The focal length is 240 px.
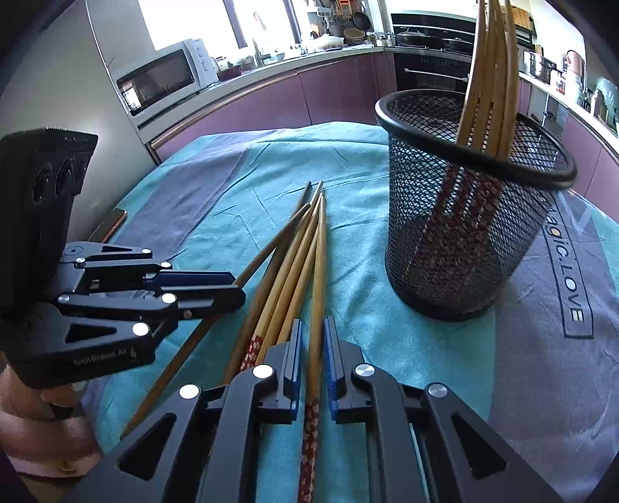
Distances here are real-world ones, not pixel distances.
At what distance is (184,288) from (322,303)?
2.88 inches

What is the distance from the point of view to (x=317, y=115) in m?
0.99

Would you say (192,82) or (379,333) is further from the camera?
(192,82)

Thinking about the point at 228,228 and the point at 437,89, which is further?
the point at 228,228

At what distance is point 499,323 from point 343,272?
0.10 meters

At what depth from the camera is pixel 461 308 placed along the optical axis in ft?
0.33

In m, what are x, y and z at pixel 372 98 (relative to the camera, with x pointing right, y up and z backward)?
(0.501, 1.376, -1.524)

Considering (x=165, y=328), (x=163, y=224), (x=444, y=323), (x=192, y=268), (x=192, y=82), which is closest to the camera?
(x=165, y=328)

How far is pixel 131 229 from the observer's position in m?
0.24

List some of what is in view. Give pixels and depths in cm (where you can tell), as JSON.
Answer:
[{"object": "chopstick", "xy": [318, 271], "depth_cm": 13.7}, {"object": "microwave", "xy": [162, 77]}]

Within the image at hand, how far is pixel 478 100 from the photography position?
0.07 metres

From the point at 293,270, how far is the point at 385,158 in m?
0.14

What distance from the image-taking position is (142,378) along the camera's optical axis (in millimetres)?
120

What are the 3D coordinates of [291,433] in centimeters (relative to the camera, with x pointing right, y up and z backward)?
(-1.0, -7.9, -9.3)

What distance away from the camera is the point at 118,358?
0.202 ft

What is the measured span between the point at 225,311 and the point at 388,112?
0.403ft

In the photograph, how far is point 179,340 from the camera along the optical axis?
13.3cm

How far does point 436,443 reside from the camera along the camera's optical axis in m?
0.04
